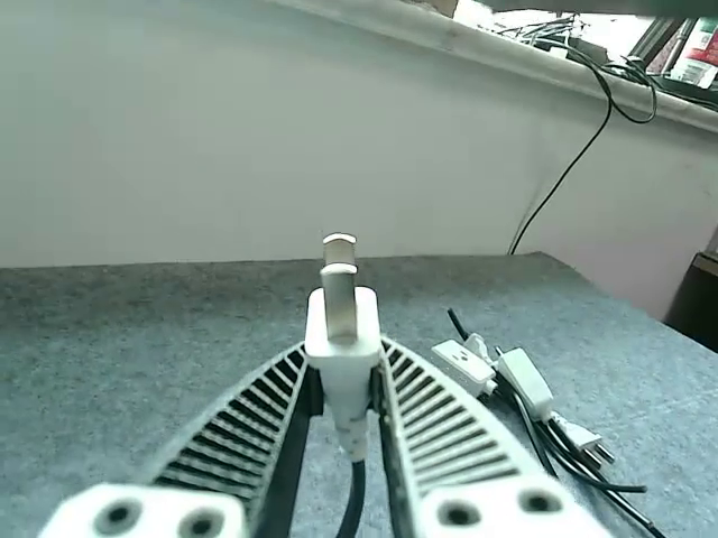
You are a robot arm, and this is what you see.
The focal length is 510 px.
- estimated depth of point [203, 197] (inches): 18.5
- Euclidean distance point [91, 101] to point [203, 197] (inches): 4.7
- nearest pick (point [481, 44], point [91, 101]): point [91, 101]
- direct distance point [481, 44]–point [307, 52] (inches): 7.2
